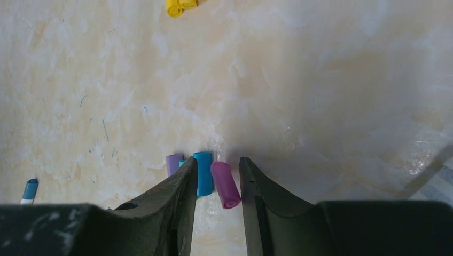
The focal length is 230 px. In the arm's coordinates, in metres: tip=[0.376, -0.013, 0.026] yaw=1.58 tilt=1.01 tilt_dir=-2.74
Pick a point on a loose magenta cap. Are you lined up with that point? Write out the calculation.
Loose magenta cap: at (225, 184)
Where the gripper would land if lowered vertically: (221, 161)
Offset right in the picture ≈ 0.012 m
Offset up in the picture ≈ -0.011 m
Picture right, in the arm's axes = (cos(yaw), sin(yaw)) = (cos(1.58), sin(1.58)) = (-0.009, 1.000)
Picture up, in the arm's axes = (-sin(yaw), cos(yaw)) = (-1.000, -0.009)
Move = offset right × picture right + offset up × picture up = 0.012 × (-0.009, 1.000) + (-0.011) × (-1.000, -0.009) = (0.011, 0.012) m
Target = tip + move = (0.376, -0.013) + (0.011, 0.012) = (0.387, -0.001) m
Length of the move = √(0.011² + 0.012²) = 0.016 m
Lined up (within 0.02 m)? 0.016 < 0.02, so yes
